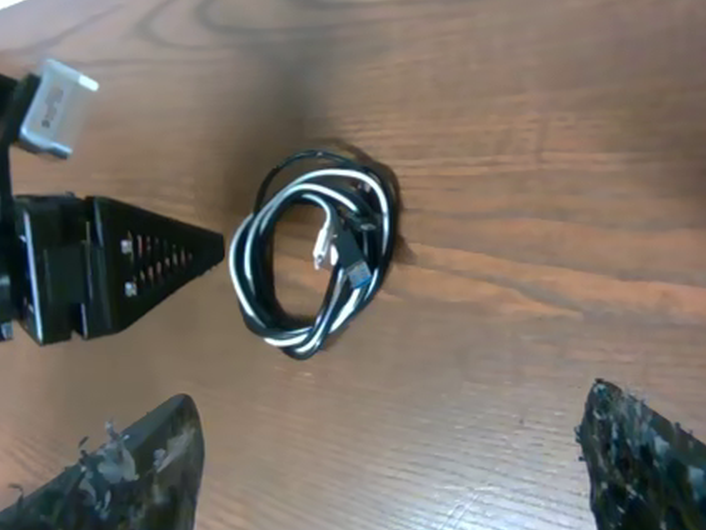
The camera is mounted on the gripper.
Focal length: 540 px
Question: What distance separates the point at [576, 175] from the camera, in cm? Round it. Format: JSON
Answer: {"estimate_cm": 28}

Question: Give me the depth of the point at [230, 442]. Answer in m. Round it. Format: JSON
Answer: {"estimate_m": 0.37}

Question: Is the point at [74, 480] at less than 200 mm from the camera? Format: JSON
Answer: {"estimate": true}

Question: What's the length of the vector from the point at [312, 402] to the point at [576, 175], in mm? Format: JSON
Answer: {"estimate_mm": 204}

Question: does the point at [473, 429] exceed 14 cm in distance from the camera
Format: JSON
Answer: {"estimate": true}

